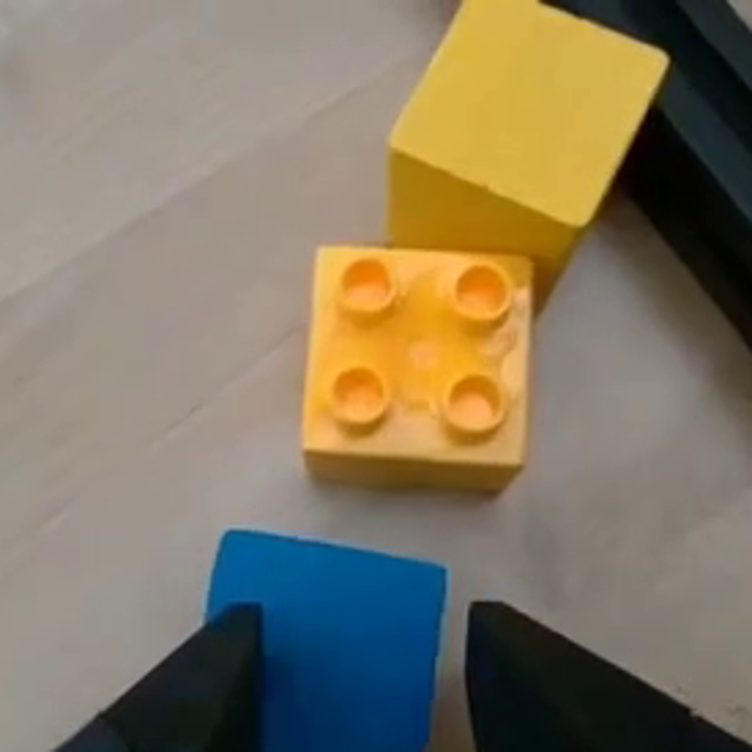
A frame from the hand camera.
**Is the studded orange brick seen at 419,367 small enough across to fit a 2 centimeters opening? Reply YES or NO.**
NO.

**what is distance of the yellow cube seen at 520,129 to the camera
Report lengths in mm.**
Approx. 124 millimeters.

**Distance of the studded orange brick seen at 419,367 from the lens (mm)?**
Approx. 129 millimeters.

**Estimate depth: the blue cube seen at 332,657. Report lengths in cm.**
Approx. 11.1 centimeters.

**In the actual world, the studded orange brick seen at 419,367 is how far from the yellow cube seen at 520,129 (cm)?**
Approx. 3.6 centimeters.

